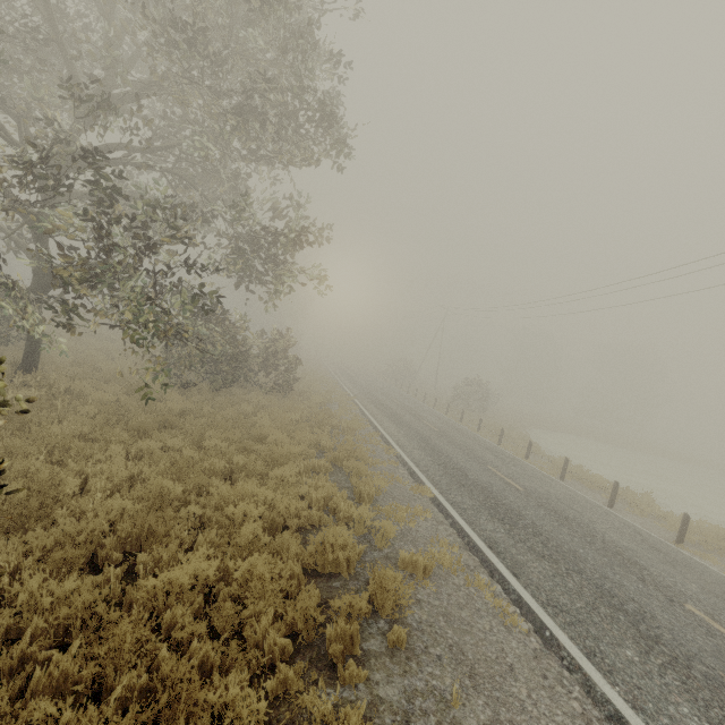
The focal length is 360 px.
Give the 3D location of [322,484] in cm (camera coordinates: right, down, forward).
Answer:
(-94, 285, 849)

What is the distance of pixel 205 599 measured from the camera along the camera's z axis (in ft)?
16.0

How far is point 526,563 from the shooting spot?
286 inches

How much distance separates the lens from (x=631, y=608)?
6.43 m

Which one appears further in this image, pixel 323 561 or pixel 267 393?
pixel 267 393

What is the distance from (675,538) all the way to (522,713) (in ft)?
38.5

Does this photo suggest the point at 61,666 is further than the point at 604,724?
No

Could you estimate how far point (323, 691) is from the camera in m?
3.89

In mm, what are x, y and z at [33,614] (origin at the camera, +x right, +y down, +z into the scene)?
(-3550, 2719, 3910)

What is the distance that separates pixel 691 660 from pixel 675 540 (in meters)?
7.70

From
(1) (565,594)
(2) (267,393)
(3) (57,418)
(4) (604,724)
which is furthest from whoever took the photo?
(2) (267,393)

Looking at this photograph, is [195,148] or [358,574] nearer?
[358,574]

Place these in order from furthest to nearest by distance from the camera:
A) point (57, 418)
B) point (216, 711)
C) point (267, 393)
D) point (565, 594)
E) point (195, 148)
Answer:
point (267, 393)
point (195, 148)
point (57, 418)
point (565, 594)
point (216, 711)

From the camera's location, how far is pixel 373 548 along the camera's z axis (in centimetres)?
679

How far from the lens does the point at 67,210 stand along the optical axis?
8531mm

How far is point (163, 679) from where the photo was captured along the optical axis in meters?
3.57

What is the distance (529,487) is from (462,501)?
13.7ft

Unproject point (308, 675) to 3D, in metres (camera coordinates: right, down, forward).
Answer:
(-0.60, 3.51, 4.06)

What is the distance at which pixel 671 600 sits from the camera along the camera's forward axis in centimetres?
703

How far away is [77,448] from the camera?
7117 millimetres

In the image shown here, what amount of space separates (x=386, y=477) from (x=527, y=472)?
7364 mm

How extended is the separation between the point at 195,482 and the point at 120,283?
4330 millimetres
